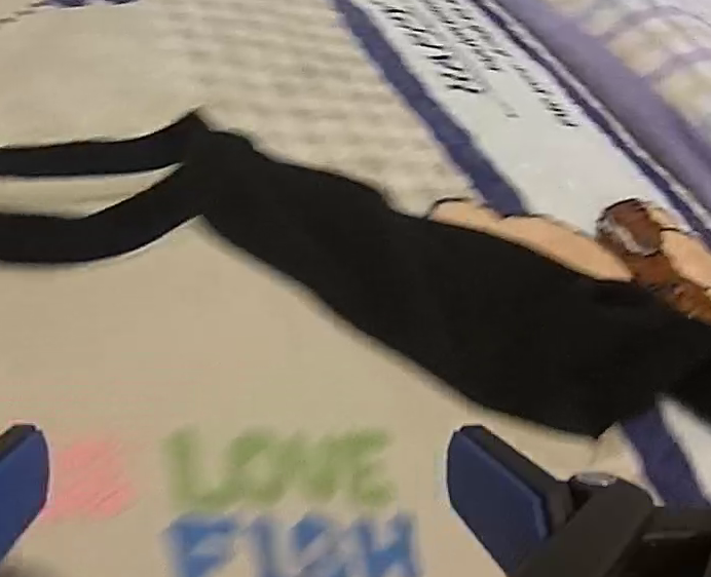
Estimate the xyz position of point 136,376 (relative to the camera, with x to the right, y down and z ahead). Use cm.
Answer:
(-6.7, 2.8, 22.9)

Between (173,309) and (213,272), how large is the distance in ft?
0.082

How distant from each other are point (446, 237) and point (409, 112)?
5.73 inches

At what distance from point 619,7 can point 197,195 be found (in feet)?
1.659

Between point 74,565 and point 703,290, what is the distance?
388mm

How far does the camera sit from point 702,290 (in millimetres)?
435

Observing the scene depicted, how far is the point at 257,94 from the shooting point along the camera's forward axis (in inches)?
15.31

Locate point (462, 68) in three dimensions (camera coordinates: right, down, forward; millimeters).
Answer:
(79, -154, 527)

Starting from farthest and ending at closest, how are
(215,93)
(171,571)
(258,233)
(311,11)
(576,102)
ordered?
(576,102), (311,11), (215,93), (258,233), (171,571)

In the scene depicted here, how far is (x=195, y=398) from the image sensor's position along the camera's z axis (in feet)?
0.767

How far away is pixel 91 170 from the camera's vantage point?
277mm

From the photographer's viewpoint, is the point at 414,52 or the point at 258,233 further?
the point at 414,52

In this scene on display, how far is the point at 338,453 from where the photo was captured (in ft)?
0.804

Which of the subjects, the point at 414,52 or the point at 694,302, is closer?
the point at 694,302

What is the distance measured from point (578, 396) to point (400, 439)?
3.23 inches

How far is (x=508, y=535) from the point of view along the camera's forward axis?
11.5 centimetres

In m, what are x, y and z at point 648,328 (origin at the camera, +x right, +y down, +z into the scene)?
(0.126, 0.018, 0.313)

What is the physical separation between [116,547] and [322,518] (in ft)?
0.209

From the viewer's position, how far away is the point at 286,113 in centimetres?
38.7

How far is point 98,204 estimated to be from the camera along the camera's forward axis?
0.870ft

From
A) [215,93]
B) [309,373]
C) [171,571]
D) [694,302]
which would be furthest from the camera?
[694,302]

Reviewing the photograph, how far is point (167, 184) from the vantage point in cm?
28.4
